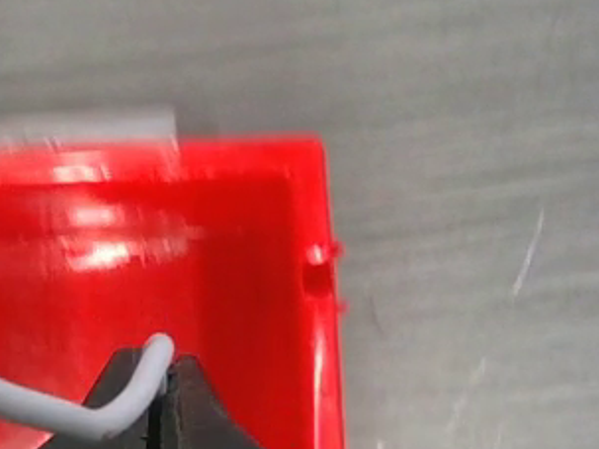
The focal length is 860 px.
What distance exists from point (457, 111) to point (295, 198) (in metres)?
0.110

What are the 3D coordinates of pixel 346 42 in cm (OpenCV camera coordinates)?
(1.5, -6.2, 30.1)

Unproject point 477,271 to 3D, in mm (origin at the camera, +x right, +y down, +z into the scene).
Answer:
(57, 16, 293)

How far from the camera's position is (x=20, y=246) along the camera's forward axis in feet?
0.882

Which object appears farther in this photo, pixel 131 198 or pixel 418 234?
pixel 418 234

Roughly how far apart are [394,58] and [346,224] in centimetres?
6.0

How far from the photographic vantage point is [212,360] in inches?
10.60

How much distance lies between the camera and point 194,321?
0.895 feet

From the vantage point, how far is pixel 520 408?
0.288 meters

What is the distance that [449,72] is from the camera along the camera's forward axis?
304 millimetres

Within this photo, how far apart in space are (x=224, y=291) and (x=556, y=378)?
0.112 meters

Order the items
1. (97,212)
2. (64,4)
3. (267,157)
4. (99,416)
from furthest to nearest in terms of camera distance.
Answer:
(64,4)
(97,212)
(267,157)
(99,416)

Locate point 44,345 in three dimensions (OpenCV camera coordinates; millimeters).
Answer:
(-82, 39, 266)

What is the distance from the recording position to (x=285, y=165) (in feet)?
0.692

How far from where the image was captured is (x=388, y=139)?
0.297 m

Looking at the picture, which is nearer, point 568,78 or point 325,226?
point 325,226

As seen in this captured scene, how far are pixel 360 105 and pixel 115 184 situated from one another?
0.371 feet

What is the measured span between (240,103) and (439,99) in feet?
0.221

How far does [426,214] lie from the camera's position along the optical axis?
0.294 meters

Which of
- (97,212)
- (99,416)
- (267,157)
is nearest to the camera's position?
(99,416)

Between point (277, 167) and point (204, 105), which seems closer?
point (277, 167)

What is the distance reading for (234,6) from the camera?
0.976ft
